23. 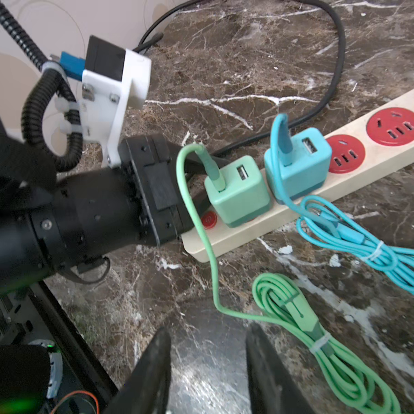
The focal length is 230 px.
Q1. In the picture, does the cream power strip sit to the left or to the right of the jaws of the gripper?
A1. Right.

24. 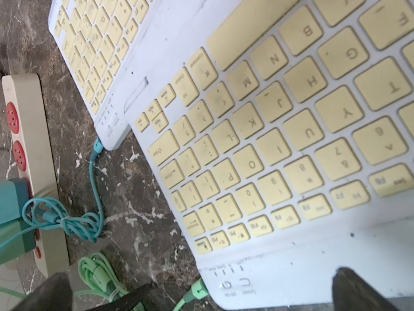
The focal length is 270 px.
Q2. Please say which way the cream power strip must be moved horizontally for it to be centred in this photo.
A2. Right.

